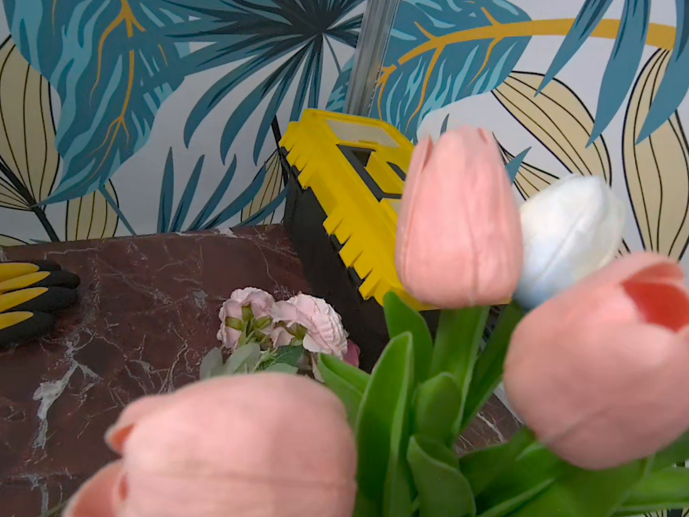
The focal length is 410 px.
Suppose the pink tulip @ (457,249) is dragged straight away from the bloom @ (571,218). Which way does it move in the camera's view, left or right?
left
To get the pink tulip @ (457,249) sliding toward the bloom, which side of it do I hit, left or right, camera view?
left
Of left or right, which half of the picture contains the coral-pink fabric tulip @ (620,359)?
right
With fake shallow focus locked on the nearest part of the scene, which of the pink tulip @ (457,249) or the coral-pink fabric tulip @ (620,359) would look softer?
the pink tulip
